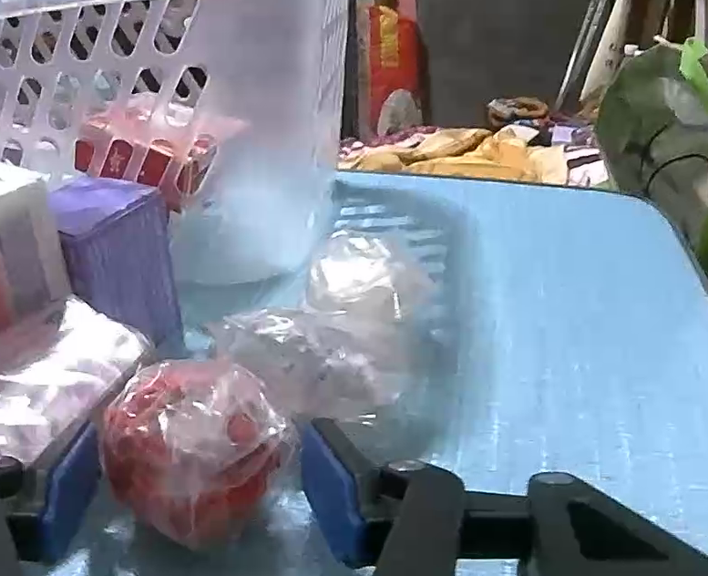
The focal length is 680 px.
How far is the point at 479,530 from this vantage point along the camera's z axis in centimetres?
9.0

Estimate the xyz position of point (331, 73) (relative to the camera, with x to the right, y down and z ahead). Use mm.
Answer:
(-7, -87, 267)

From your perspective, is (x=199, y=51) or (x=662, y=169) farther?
(x=662, y=169)

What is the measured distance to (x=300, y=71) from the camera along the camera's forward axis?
8.93 inches

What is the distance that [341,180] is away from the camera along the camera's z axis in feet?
1.213

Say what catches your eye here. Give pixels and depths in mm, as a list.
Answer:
- red box (155, 148): 228 mm
- basket (73, 47): 205 mm

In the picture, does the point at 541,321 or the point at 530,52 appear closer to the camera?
the point at 541,321

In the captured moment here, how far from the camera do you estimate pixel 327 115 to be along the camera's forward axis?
273 millimetres

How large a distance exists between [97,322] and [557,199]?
0.254m

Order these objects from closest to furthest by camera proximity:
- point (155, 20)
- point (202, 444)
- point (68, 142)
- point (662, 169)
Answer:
point (202, 444) → point (155, 20) → point (68, 142) → point (662, 169)

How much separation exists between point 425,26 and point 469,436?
8.367 ft

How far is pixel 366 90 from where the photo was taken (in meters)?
2.509

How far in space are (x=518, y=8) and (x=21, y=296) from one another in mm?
2604

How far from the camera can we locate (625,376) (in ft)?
0.701

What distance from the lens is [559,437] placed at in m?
0.189

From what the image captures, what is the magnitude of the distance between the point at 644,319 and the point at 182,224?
18.0cm

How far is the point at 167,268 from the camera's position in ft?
0.722

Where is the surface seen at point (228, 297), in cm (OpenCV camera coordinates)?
(-4.8, 0.4, 25.8)
